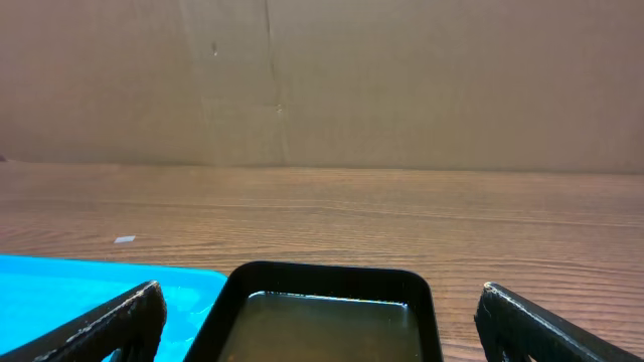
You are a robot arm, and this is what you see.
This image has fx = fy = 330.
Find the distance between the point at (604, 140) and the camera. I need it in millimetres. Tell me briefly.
From where the picture was taken, the point at (604, 140) is about 552 millimetres away.
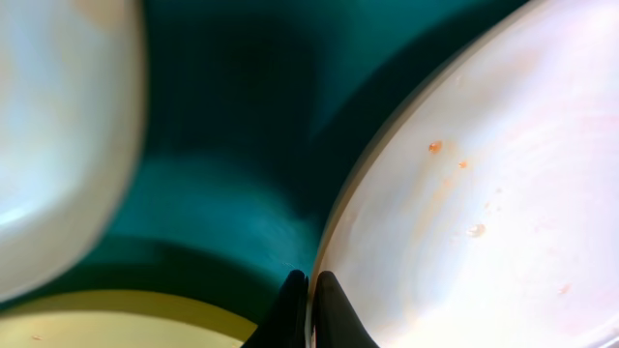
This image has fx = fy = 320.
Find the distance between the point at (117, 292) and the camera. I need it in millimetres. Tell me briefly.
From where the picture was taken, the point at (117, 292) is about 116 millimetres away.
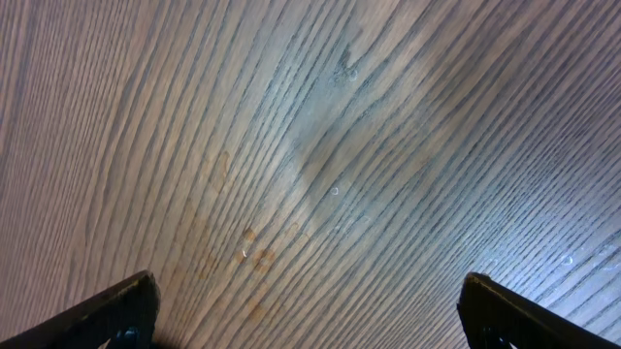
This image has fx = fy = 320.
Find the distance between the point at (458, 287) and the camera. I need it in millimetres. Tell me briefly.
From where the picture was taken, the point at (458, 287) is about 187 millimetres away.
